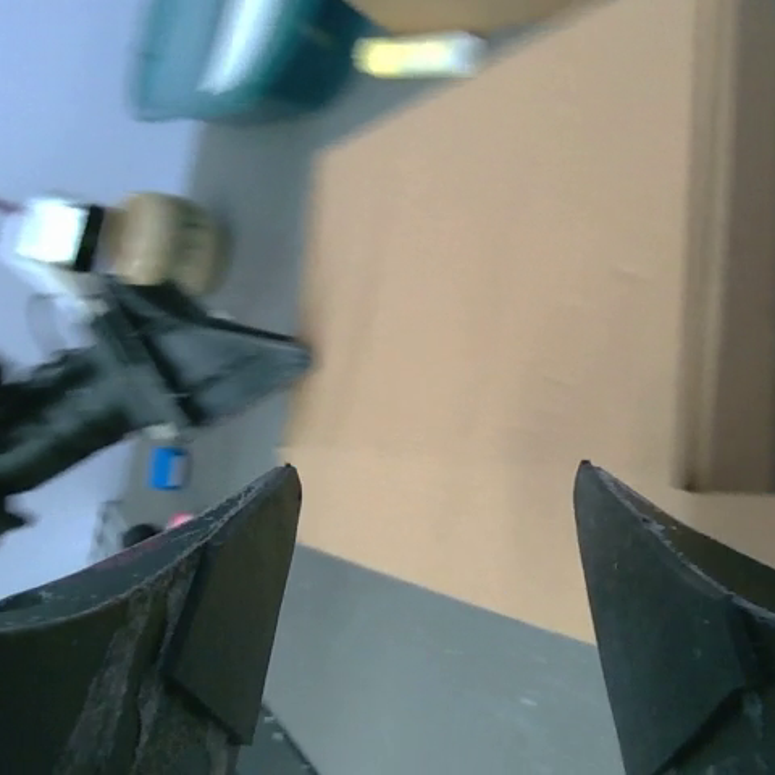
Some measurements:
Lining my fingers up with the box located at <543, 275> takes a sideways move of 0.040 meters right.
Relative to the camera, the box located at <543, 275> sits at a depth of 0.249 meters.
